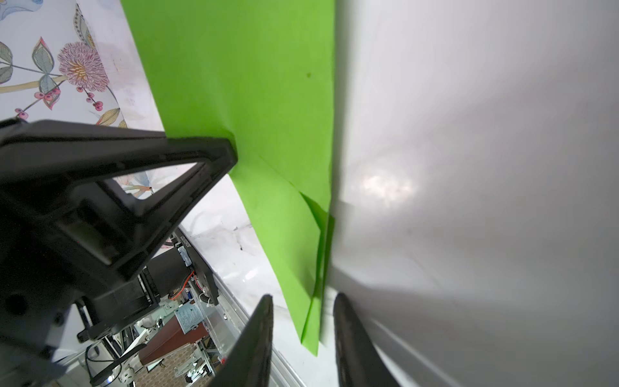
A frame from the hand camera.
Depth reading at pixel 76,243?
Pixel 76,243 sits about 84 millimetres away.

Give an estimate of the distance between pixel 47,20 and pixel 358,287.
Roughly 710 millimetres in a straight line.

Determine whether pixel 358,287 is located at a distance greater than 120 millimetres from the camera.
no

